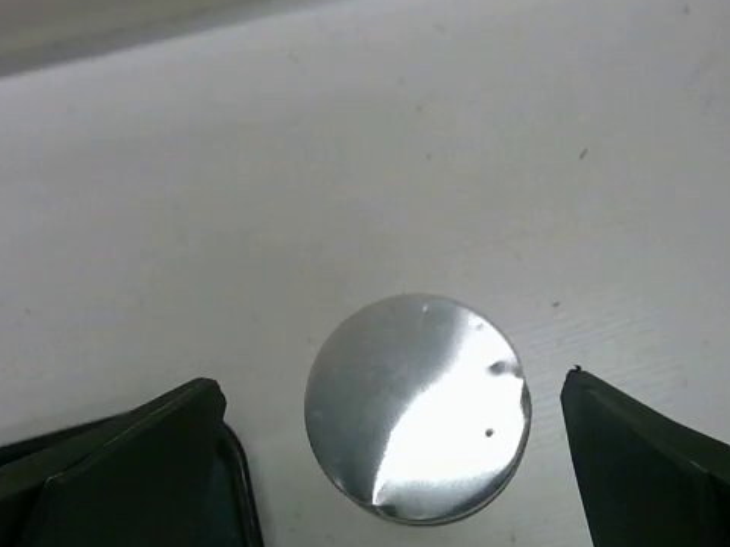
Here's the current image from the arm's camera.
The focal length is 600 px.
If I'm looking through this camera, how far away is the silver lid at (418, 409)? A rough figure will do. Reply in plain English.
Answer: The depth is 6 in.
What's the as-the-crow-flies distance from the spot at pixel (14, 32) to the silver lid at (418, 409)? A rough figure will do. Reply in plain English.
Answer: It's about 14 in.
Farther one, the spot at pixel (490, 281) or the spot at pixel (641, 544)? Reply in plain English.
Answer: That would be the spot at pixel (490, 281).
Give me the range from the camera to the spot at pixel (110, 304). A rough figure will do. Reply in plain English.
Answer: 13 in, roughly.
How far off is the spot at pixel (422, 87) from whoever took this picture? A rough figure will do. Reply in plain English.
Answer: I'd estimate 15 in.
distance from camera to the spot at pixel (706, 298)? A rough figure will do. Reply in plain English.
Answer: Approximately 12 in.
